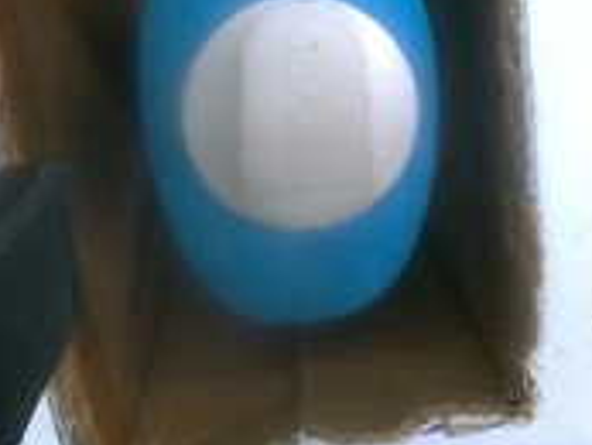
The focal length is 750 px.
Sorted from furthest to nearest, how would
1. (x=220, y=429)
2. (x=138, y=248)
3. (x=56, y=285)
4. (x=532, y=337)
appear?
(x=138, y=248) → (x=220, y=429) → (x=532, y=337) → (x=56, y=285)

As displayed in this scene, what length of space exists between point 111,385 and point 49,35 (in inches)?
3.20

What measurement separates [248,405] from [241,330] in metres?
0.030

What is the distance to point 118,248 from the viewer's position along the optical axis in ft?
0.633

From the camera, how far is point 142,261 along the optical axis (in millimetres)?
212

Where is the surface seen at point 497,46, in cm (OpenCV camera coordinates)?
(3.6, -3.1, 13.1)

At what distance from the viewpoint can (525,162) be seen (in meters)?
0.134

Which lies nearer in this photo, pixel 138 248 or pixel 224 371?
pixel 224 371

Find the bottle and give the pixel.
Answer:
(289,111)

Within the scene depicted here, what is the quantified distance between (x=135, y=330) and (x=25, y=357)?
0.361 feet

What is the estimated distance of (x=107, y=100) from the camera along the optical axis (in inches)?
8.18

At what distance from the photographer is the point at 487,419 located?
6.03 inches

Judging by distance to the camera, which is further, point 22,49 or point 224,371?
point 224,371

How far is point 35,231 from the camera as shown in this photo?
89 mm

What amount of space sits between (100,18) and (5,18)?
7.9 cm

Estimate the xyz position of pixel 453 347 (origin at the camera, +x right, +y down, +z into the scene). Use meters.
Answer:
(0.035, 0.028, 0.170)

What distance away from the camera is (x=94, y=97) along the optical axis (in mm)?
195

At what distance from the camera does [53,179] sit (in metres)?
0.095
